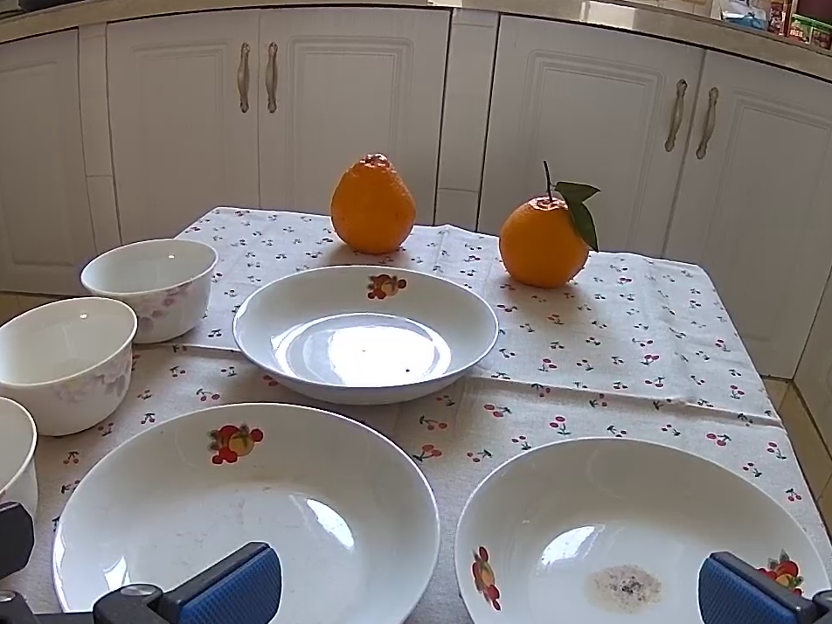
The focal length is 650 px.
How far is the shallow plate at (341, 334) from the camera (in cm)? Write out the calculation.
Physical span ~ 18.0 cm
Edge pixels: (235, 335), (496, 335)
Span in the image = 496 - 235 = 261 px
Depth = focal length * physical span / span in the image = 650 * 18.0 / 261 = 44.8 cm
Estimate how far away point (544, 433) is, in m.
0.41
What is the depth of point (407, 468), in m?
0.32
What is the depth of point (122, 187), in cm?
124.4
